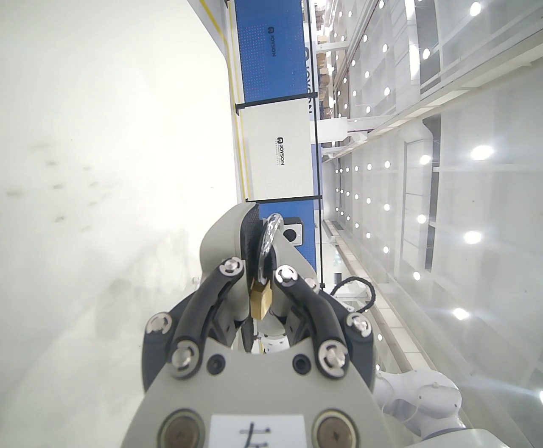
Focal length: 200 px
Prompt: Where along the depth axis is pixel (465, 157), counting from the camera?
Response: Depth: 15.2 feet.

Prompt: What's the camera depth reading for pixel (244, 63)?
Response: Pixel (244, 63) sits about 8.8 feet away.

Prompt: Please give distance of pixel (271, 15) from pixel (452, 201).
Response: About 19.4 feet apart.

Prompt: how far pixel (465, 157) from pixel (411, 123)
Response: About 7.0 feet.

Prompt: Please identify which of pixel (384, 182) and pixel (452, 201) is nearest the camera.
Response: Pixel (452, 201), by the look of it.

